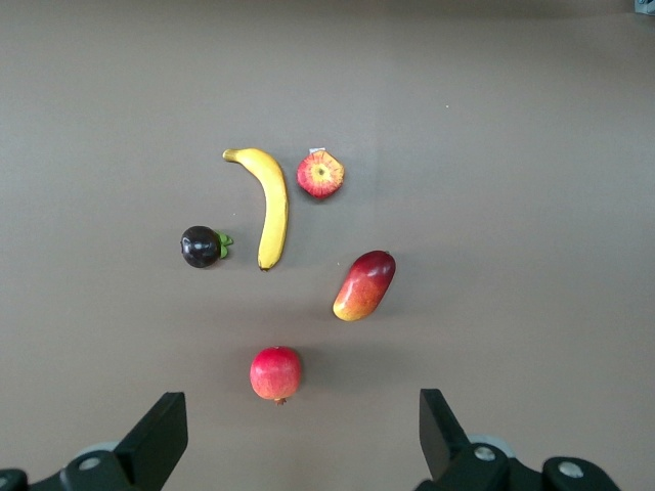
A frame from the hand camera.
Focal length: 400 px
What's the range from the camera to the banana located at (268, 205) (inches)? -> Around 23.3 inches.
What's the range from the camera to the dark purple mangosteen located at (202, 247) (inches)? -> Around 22.6 inches.
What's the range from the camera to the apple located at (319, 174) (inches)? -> Around 22.2 inches.
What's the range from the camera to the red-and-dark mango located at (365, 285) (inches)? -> Around 22.8 inches.
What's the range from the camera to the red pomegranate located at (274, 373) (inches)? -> Around 22.8 inches.
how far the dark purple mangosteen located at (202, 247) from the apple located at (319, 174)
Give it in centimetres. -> About 19.9 centimetres.
